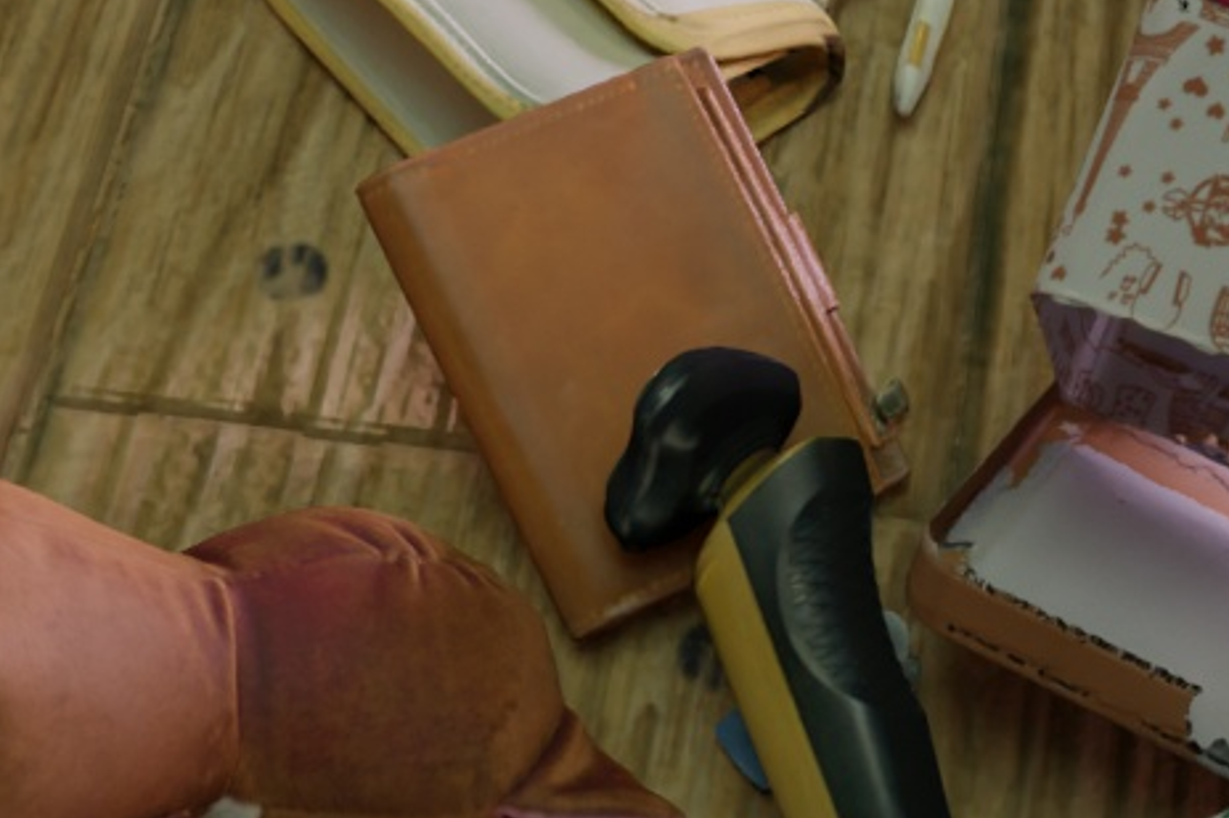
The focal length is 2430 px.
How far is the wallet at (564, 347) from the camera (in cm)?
63.9
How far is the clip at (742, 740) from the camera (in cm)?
62.6
